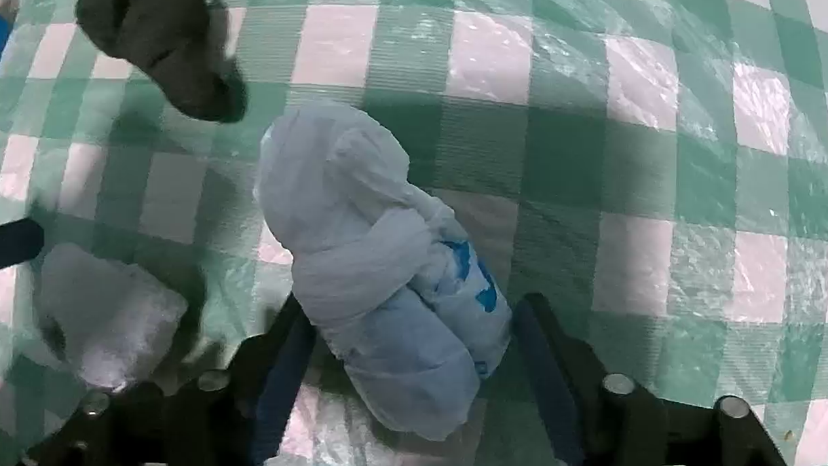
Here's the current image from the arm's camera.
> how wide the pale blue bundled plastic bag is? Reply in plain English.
It measures about 4.3 centimeters.
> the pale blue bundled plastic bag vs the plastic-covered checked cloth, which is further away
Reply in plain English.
Probably the plastic-covered checked cloth.
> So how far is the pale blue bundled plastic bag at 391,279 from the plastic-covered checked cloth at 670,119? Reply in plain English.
Around 12.1 centimeters, point to point.
